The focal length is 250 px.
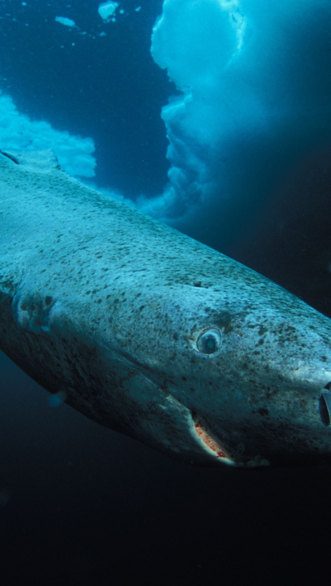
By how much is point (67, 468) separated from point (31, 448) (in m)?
2.45

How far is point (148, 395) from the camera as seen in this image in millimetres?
1128

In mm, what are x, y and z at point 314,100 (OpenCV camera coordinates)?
(7713, -9963, 13164)

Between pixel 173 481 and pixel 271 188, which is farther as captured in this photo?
pixel 271 188

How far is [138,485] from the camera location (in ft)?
20.5

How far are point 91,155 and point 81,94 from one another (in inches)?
161

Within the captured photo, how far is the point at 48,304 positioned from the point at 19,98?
18192mm

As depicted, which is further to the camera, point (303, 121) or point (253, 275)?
point (303, 121)

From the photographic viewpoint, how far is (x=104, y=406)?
4.42ft

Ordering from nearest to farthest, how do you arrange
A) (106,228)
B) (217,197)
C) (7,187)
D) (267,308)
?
(267,308) → (106,228) → (7,187) → (217,197)

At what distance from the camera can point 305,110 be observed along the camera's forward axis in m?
13.7

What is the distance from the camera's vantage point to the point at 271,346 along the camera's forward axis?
0.89 meters

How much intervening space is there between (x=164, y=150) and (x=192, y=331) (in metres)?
23.7

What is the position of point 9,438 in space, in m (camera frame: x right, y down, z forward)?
(-6.21, 5.77, 10.08)

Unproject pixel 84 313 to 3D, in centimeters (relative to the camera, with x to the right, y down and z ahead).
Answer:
(-41, 10, 128)

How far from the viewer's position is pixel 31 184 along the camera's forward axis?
8.06 ft

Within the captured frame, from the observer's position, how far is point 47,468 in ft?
24.8

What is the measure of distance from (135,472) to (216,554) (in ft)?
10.9

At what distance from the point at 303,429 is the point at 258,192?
21752 millimetres

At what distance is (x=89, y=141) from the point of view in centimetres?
1825

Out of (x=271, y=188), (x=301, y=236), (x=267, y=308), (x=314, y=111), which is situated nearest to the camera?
(x=267, y=308)

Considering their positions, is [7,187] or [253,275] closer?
[253,275]

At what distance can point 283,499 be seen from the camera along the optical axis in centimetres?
479
